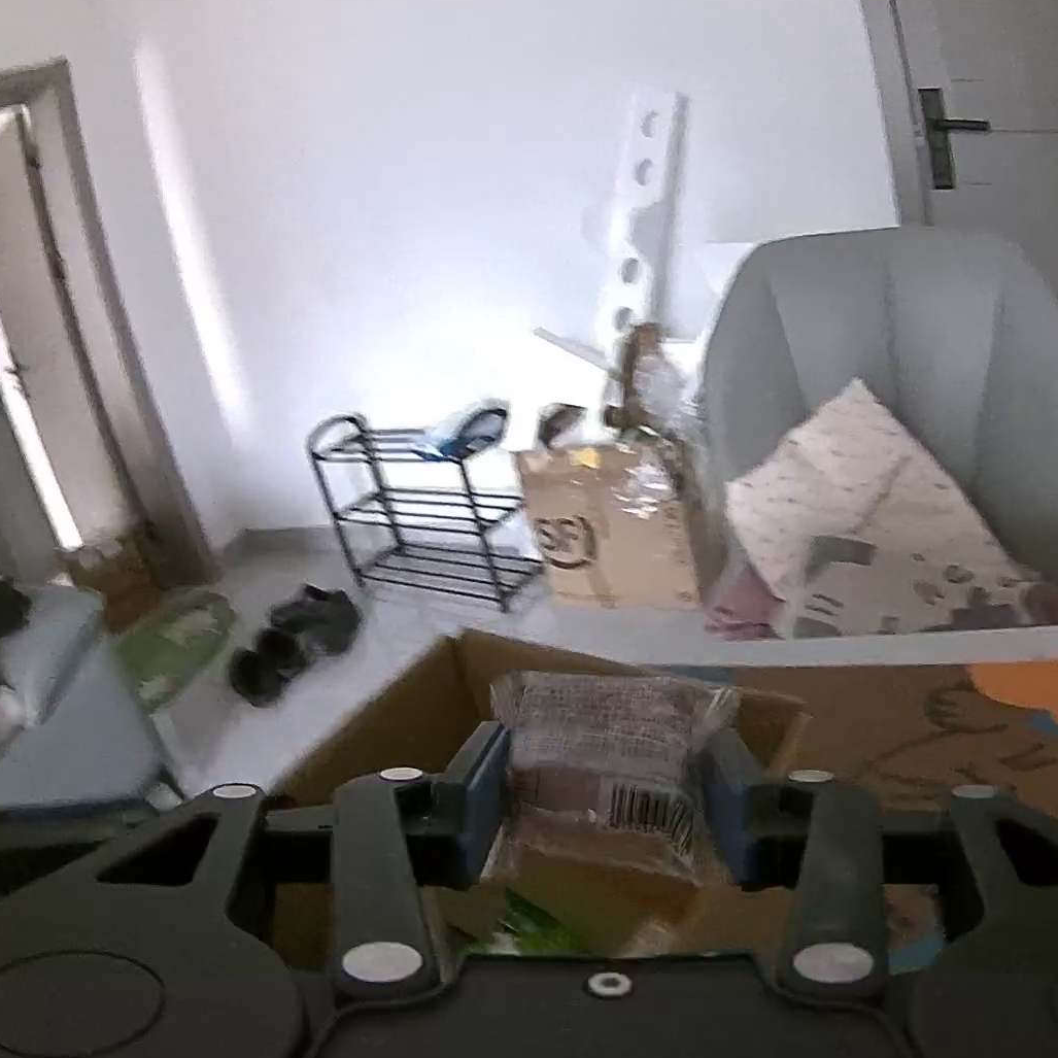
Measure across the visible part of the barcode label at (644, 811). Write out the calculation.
Physical span: about 1.4 cm
Edge pixels: (610, 799), (692, 829)
Apparent span = sqrt((692 - 610)^2 + (829 - 799)^2) = 87 px
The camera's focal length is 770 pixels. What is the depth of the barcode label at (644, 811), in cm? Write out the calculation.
Distance from the camera = focal length * physical span / apparent span = 770 * 1.4 / 87 = 12.4 cm
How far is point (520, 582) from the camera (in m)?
2.045
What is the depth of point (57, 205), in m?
1.944
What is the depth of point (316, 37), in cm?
167.0
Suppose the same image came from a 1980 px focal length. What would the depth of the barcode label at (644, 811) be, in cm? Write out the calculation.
Distance from the camera = focal length * physical span / apparent span = 1980 * 1.4 / 87 = 31.9 cm
